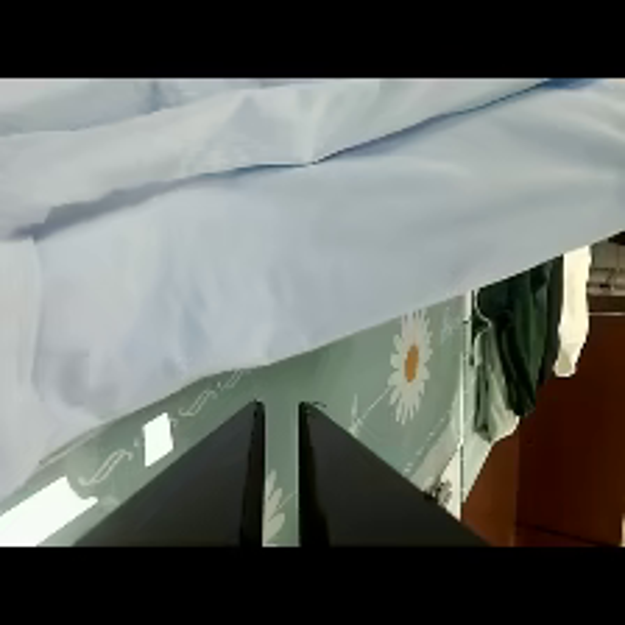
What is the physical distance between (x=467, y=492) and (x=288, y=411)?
53.8cm

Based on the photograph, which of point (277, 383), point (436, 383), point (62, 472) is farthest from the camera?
point (436, 383)

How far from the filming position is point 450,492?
0.82 m

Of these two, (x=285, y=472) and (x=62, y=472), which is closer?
(x=62, y=472)

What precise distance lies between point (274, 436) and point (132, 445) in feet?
0.46

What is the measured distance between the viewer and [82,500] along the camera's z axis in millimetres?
304

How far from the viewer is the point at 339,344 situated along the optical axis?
0.52 m

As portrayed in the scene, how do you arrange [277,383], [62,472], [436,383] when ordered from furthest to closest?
[436,383], [277,383], [62,472]

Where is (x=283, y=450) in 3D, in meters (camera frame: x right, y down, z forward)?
(-0.005, 0.088, 0.461)

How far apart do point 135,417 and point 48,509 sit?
6.0 centimetres

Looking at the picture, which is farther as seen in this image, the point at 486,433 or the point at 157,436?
the point at 486,433

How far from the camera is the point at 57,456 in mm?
288

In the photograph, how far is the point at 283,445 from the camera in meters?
0.46

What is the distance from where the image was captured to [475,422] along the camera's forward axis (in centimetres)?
90.4

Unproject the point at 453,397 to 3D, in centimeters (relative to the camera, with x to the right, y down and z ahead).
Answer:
(19.4, 8.9, 80.2)

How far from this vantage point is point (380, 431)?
61.1cm

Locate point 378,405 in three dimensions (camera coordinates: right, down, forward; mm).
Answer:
(78, 74, 600)

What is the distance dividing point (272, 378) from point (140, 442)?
0.12 m

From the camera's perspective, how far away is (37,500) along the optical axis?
28.3 cm

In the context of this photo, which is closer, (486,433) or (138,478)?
(138,478)

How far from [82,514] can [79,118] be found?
6.88 inches

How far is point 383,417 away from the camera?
613 mm

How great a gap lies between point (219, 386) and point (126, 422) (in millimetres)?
75
